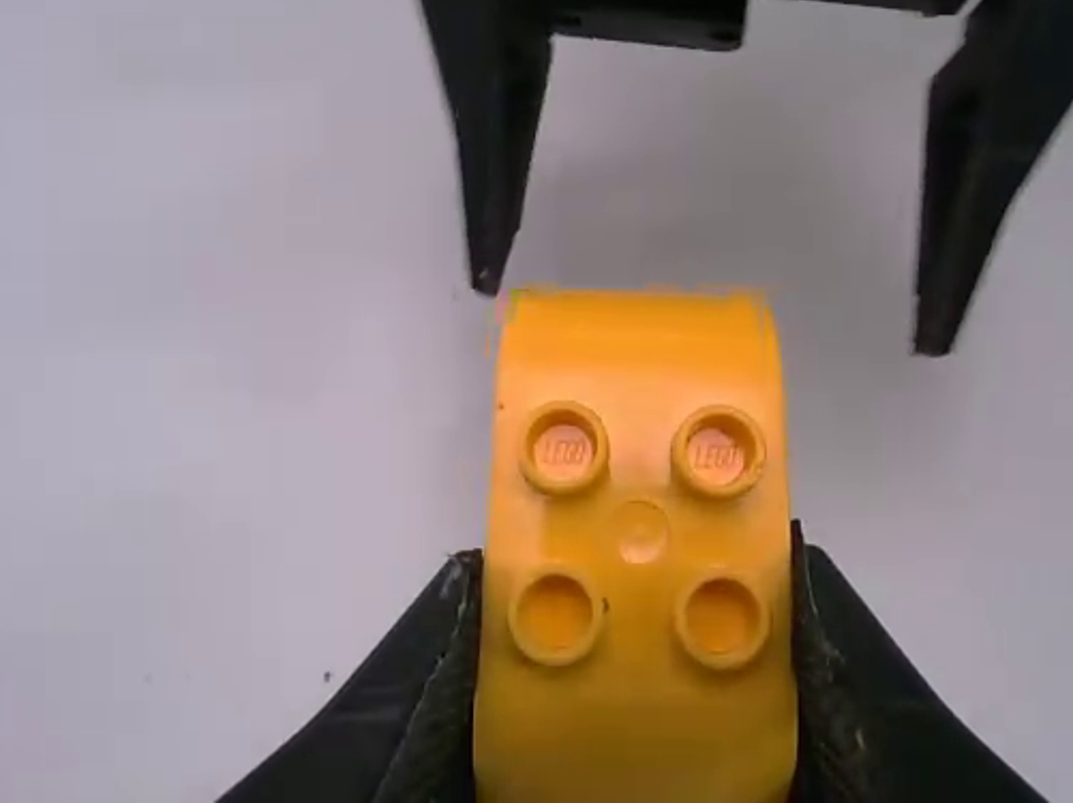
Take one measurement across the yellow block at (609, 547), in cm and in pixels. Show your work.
True size ≈ 3.1 cm
Endpoints: (487, 547), (789, 547)
Size in the image = 789 - 487 = 302 px
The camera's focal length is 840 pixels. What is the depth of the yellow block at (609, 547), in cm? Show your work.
Distance = focal length × true size / size in the image = 840 × 3.1 / 302 = 8.6 cm
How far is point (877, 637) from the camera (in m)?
0.071
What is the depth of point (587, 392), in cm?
9.2
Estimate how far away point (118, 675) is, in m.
0.230
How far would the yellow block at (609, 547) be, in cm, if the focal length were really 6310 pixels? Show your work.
Distance = focal length × true size / size in the image = 6310 × 3.1 / 302 = 64.8 cm
